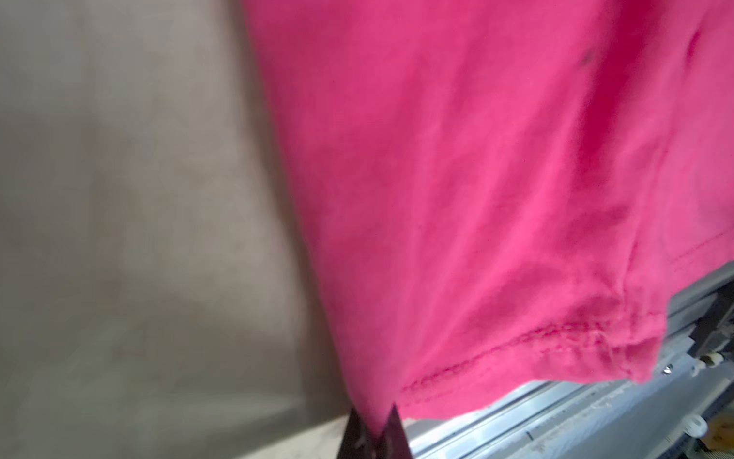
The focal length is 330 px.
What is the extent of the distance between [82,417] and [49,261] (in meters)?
0.035

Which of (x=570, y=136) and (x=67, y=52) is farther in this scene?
(x=570, y=136)

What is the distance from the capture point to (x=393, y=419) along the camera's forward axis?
0.081m

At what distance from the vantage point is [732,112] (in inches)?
3.92

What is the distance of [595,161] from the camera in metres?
0.077

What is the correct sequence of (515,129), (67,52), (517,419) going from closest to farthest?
(67,52) → (515,129) → (517,419)

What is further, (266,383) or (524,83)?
(266,383)

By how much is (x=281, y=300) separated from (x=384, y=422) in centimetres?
3.9

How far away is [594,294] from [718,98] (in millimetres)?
63

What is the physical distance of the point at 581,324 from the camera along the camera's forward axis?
0.115 m

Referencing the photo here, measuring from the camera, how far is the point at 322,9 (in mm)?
43

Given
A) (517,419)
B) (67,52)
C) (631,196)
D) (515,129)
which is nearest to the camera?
(67,52)

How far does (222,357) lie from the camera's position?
7.2 centimetres

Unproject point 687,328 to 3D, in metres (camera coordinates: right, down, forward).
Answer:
(0.238, 0.068, 0.236)

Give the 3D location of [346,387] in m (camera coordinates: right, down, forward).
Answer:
(-0.006, 0.043, 0.095)

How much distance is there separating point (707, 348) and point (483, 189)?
31.5 cm

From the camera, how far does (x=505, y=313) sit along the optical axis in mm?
98

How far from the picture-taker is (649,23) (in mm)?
63

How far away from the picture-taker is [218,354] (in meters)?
0.071

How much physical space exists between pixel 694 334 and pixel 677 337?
2.6 cm

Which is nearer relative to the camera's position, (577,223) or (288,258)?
(288,258)

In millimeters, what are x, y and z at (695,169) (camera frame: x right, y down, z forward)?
(110, -19, 106)

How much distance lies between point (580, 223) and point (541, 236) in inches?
0.47
